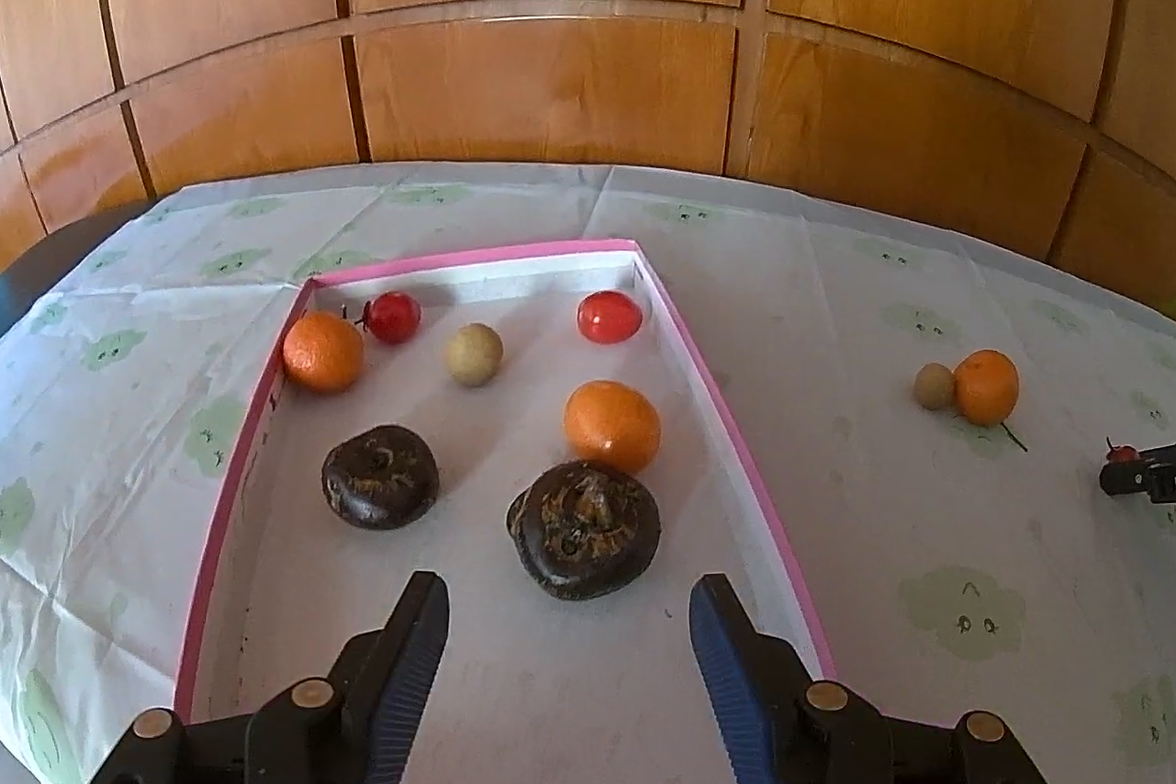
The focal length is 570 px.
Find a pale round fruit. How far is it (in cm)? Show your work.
Location: (474, 353)
Edges: (475, 322), (475, 387)
Apparent size = 387 − 322 = 65 px
Physical size ≈ 2.9 cm
Depth = focal length × physical size ÷ apparent size = 570 × 2.9 ÷ 65 = 25.4 cm
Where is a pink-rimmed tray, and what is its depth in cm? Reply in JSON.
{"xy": [709, 397], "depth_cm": 21.2}
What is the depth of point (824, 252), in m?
0.363
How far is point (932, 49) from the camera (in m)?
0.327
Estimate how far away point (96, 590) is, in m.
0.174
